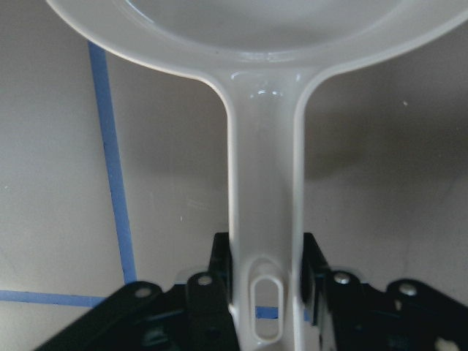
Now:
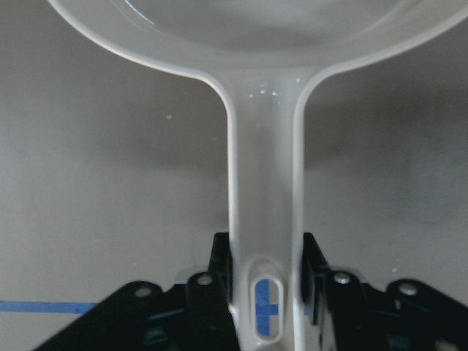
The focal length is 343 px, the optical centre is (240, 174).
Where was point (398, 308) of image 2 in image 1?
on the gripper
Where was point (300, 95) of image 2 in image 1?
moved
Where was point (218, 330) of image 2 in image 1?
on the gripper
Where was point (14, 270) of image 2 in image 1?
hidden
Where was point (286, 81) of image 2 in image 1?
moved
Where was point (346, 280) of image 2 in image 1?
on the gripper
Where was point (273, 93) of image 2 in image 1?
moved
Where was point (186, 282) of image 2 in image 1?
on the gripper
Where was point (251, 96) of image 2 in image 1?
moved
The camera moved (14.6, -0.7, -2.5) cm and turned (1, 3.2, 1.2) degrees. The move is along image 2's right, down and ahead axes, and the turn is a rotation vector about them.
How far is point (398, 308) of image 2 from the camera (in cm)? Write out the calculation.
In image 1: it moves with the camera, so can't triangulate
Depth ~ 10.2 cm
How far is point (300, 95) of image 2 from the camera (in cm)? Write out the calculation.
In image 1: it moved, so can't triangulate
Depth ~ 14.4 cm
